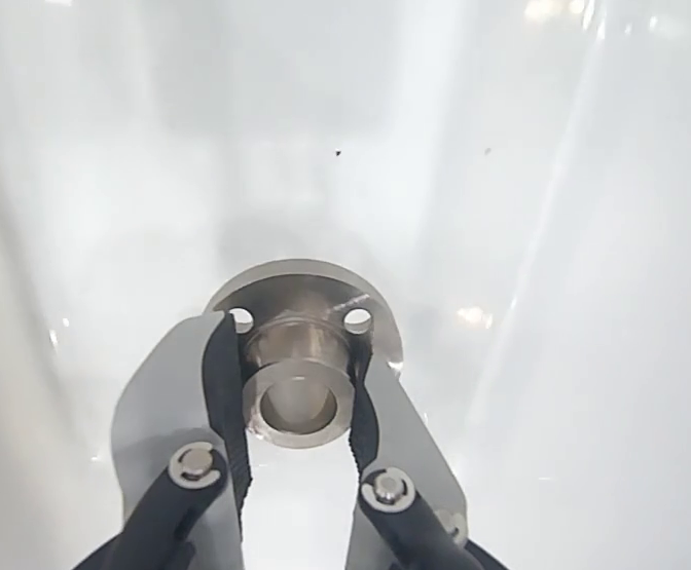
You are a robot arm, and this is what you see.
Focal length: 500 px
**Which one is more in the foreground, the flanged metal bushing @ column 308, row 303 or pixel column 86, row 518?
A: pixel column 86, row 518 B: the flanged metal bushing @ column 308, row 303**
B: the flanged metal bushing @ column 308, row 303

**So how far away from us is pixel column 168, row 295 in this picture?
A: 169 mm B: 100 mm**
A: 169 mm

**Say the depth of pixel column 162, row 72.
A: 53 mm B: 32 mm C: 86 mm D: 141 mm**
D: 141 mm

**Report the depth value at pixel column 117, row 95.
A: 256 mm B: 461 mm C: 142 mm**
C: 142 mm

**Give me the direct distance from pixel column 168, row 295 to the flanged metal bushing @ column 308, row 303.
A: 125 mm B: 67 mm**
B: 67 mm

